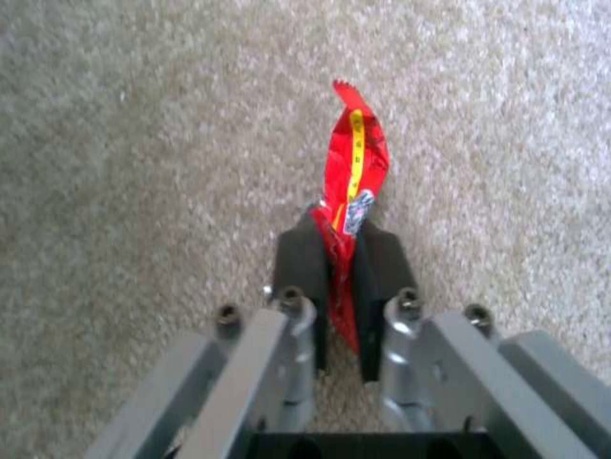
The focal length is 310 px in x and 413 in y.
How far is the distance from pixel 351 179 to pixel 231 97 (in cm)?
5.8

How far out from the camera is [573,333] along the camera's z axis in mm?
141

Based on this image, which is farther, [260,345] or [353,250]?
[353,250]

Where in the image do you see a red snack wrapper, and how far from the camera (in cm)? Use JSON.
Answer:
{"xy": [354, 153], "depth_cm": 11.0}

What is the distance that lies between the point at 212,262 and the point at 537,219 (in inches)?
5.94

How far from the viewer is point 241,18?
5.37 inches

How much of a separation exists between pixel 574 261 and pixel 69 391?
0.709ft

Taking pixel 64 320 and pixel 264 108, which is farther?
pixel 264 108

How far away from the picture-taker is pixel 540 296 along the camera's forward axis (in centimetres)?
14.1

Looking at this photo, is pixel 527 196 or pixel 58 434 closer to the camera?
pixel 58 434

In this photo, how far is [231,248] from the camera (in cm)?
12.1

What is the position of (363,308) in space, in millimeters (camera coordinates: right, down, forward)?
(19, 19, 98)

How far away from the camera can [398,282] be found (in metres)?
0.095

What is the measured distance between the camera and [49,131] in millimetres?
116

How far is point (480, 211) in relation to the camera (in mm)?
143

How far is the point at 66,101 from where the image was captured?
11.8cm

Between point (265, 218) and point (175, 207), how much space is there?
0.034m

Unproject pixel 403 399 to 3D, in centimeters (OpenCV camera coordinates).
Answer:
(2.9, 3.8, 9.2)
